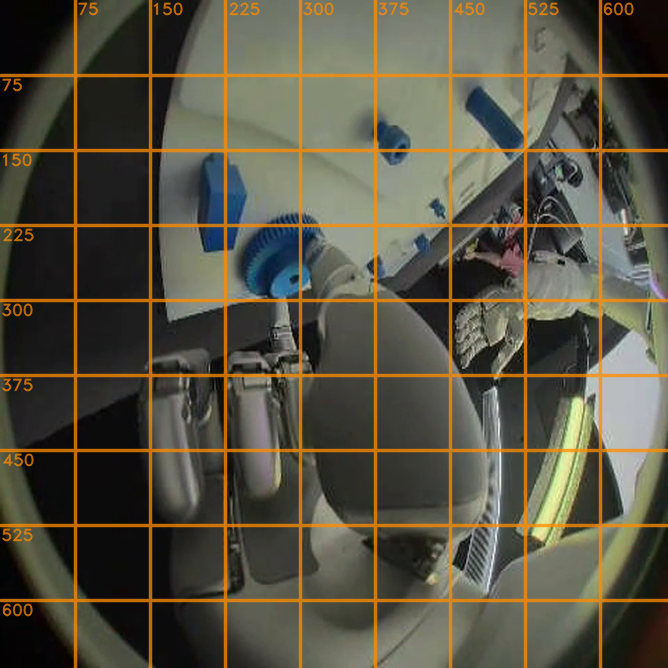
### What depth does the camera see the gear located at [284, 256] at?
4.2 inches.

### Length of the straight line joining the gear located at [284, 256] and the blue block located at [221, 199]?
2.4 inches.

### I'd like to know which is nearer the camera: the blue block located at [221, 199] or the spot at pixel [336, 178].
The blue block located at [221, 199].

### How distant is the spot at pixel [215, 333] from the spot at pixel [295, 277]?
4.4 inches.

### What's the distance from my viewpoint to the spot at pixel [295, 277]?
5.0 inches.

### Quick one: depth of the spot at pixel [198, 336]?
6.1 inches.

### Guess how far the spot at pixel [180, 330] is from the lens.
5.1 inches.

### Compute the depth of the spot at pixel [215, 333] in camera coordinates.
6.8 inches.

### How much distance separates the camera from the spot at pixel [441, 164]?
4.7 inches.

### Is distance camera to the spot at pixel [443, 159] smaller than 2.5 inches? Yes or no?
No.

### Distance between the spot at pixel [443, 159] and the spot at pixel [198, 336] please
10.0 inches.

